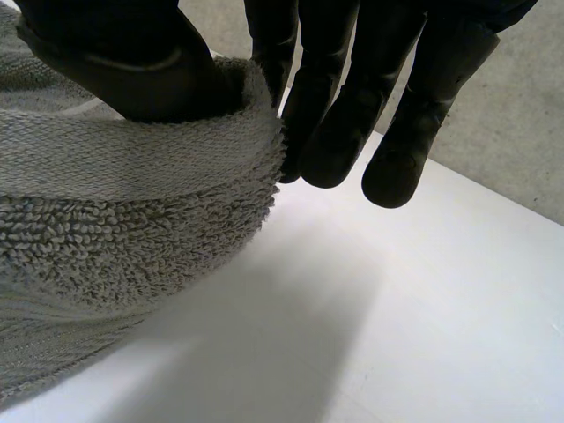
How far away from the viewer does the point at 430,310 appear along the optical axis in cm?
23.1

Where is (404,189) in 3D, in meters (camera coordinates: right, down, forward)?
(0.040, -0.006, 0.111)

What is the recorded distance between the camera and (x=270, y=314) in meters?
0.186

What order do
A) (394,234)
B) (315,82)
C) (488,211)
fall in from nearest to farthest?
(315,82), (394,234), (488,211)

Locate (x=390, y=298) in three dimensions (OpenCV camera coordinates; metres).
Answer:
(0.074, 0.059, 0.229)

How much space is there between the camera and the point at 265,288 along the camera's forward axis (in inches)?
7.87

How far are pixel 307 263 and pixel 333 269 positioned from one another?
1.9 cm

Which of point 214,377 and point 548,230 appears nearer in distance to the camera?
point 214,377

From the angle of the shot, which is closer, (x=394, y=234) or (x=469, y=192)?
(x=394, y=234)

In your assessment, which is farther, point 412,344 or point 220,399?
point 412,344

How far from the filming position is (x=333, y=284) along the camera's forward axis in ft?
0.730

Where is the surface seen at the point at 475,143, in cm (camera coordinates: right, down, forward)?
(33.1, -11.0, 58.1)

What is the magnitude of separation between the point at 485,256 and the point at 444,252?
56 mm

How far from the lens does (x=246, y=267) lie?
20.9cm

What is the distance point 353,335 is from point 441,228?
0.701 feet

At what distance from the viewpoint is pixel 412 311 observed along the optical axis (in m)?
0.224

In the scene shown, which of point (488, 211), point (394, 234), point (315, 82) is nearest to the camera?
point (315, 82)

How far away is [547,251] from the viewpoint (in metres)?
0.413

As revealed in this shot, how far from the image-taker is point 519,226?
46.1cm

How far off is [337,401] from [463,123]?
1.840 feet

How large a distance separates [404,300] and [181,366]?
0.152m

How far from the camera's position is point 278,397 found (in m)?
0.147

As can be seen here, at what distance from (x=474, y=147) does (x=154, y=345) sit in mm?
603
